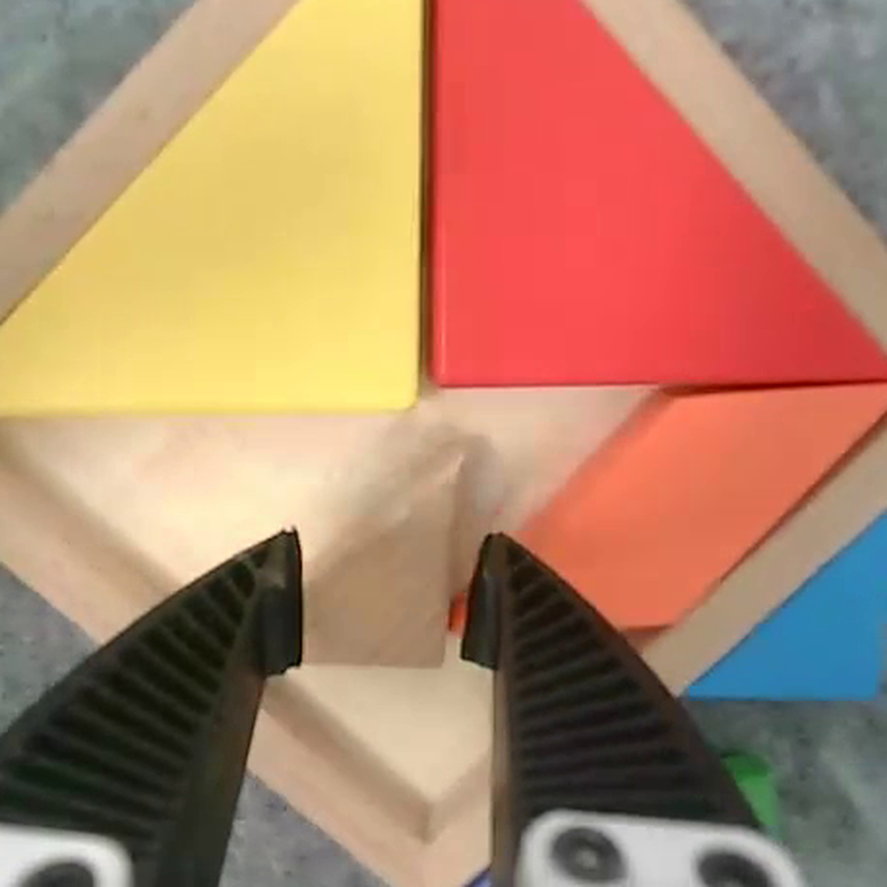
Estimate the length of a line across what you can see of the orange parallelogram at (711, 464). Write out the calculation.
Physical size ≈ 2.6 cm
Edge pixels: (649, 400), (774, 528)
Apparent size = √((774 − 649)² + (528 − 400)²) = 179 px
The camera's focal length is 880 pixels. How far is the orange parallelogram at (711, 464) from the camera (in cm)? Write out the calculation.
Distance = focal length × physical size ÷ apparent size = 880 × 2.6 ÷ 179 = 12.8 cm
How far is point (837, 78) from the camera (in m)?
0.13
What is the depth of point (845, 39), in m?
0.13
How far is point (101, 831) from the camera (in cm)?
7.7
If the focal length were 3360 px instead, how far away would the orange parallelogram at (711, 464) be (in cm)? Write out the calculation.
Distance = focal length × physical size ÷ apparent size = 3360 × 2.6 ÷ 179 = 48.8 cm
